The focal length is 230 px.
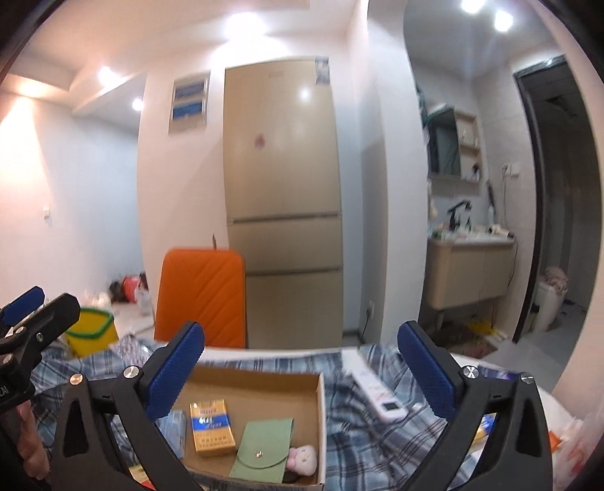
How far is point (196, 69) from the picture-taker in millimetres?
1236

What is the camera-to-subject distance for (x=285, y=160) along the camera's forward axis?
0.952m

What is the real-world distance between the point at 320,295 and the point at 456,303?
89.3 cm

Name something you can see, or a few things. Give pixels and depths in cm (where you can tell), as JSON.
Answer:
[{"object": "small pink plush toy", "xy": [302, 457]}, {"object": "blue tissue pack", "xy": [174, 425], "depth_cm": 20.7}, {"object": "green snap pouch", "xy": [264, 449], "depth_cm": 19.8}, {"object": "shallow cardboard box", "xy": [256, 383], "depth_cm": 32.1}, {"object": "white remote", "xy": [377, 392], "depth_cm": 28.1}]

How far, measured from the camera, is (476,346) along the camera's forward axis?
1.330 m

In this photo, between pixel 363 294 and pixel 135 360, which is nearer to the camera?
pixel 135 360

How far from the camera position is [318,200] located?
992mm

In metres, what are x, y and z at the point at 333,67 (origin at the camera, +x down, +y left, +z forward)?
(-1.382, -0.237, 1.291)

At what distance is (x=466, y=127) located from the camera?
133.3 cm

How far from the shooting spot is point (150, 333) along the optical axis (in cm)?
167.8

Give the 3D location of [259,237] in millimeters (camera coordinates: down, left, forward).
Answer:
(-77, 188, 1018)

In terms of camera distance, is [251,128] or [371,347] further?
[251,128]

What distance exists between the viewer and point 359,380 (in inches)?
12.75

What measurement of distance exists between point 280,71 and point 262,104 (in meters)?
0.208

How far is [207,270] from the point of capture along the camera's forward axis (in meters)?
0.623

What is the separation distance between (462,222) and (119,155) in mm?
4023

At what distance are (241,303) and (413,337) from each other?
539mm

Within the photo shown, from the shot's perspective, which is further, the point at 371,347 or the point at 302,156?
the point at 302,156
